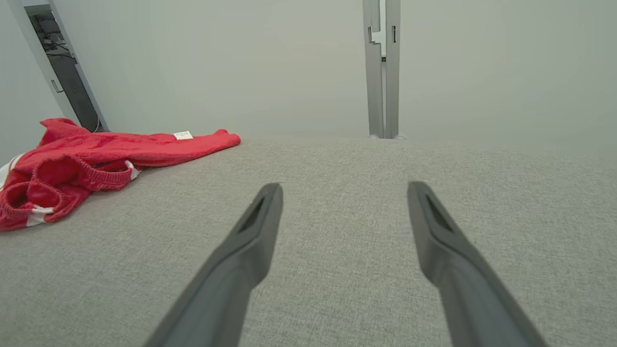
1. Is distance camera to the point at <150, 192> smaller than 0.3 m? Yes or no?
no
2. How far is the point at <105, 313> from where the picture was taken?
roughly 270 mm
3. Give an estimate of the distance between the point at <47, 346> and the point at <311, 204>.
roughly 252 mm
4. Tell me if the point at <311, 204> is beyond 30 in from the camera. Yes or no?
no
